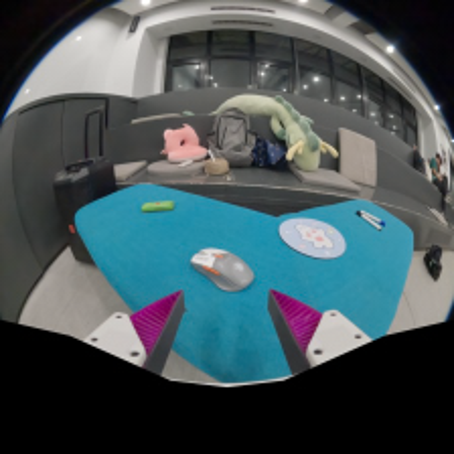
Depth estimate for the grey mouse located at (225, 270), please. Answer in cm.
about 30.4 centimeters
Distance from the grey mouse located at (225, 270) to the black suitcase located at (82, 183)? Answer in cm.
about 77.7 centimeters
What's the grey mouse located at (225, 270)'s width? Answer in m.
about 0.055 meters
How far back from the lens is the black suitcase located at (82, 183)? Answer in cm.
about 58.9 centimeters
